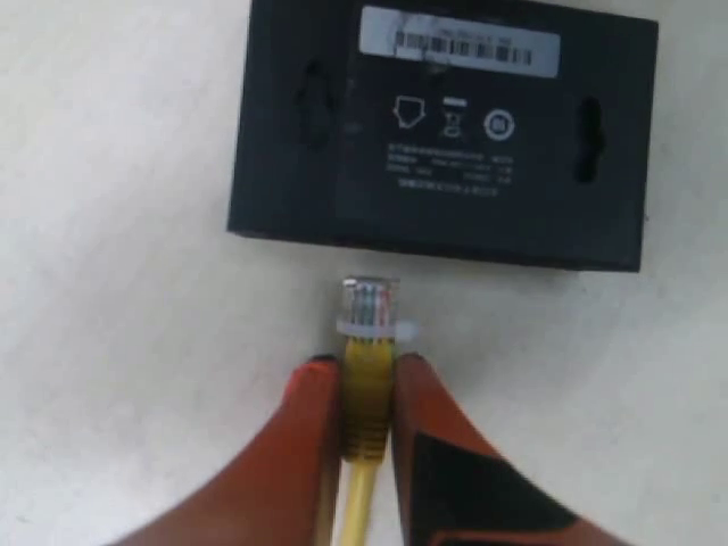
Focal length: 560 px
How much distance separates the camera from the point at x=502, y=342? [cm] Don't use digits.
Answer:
Fourteen centimetres.
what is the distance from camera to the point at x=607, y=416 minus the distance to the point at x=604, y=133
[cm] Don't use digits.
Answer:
Two centimetres.
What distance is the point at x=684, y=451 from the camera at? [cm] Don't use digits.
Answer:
Fourteen centimetres.
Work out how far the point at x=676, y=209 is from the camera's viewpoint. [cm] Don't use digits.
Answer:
Fourteen centimetres.
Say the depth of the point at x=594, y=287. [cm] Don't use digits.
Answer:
Fourteen centimetres.
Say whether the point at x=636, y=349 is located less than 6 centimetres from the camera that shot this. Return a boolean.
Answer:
False
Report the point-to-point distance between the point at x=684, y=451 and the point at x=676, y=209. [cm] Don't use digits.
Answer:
Six centimetres.
